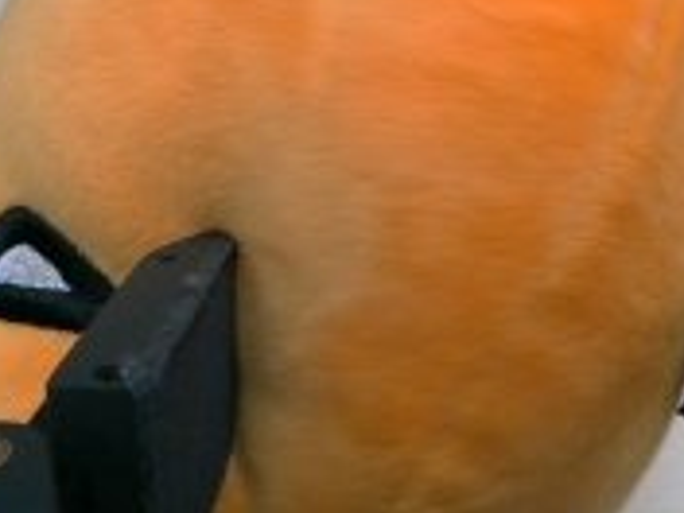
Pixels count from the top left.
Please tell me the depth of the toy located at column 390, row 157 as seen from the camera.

0.078 m

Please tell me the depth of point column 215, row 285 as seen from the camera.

0.079 m

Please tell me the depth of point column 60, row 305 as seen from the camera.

0.096 m

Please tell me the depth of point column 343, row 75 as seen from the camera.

0.081 m

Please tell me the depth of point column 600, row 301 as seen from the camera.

0.080 m

